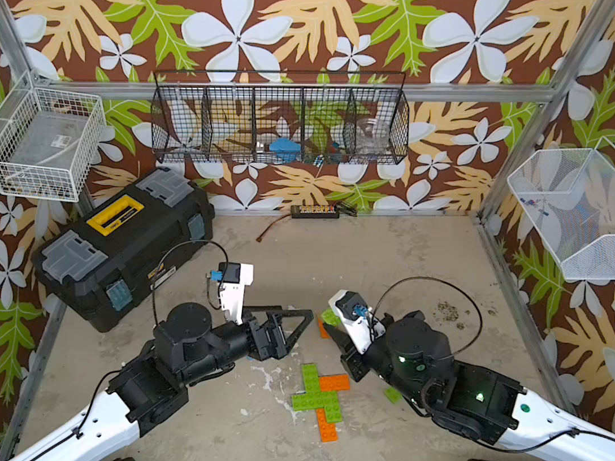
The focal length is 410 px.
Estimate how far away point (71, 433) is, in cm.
47.4
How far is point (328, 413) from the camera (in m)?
0.851
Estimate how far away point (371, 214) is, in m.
1.274
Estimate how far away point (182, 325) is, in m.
0.516
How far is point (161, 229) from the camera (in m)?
0.971
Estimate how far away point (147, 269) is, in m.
0.963
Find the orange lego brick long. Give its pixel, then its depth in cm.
(328, 431), 84.2 cm
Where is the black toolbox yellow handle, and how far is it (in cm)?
(95, 269), 88.4 cm
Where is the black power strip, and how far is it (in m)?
(296, 212), 1.226 m
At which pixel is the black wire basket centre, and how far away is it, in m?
(237, 116), 1.004 m
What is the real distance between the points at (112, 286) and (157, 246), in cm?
13.5
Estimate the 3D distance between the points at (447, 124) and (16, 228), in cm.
104.7
